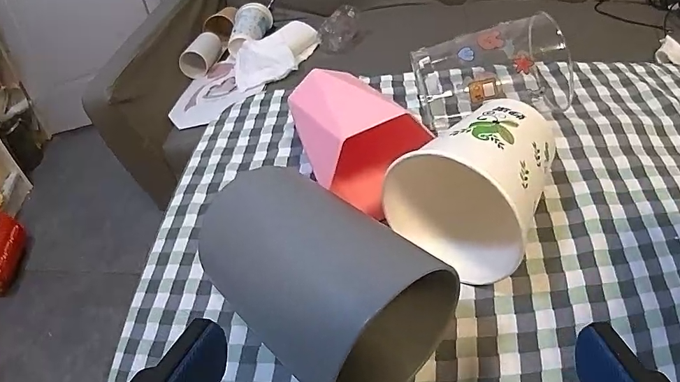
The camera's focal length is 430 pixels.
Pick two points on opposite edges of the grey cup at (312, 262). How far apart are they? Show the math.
Actual size ≈ 11.6 cm
Edge pixels: (231, 181), (419, 368)
Apparent size = √((419 − 231)² + (368 − 181)²) = 265 px
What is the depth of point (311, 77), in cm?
26.5
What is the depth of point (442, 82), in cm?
25.7
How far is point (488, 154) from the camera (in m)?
0.176
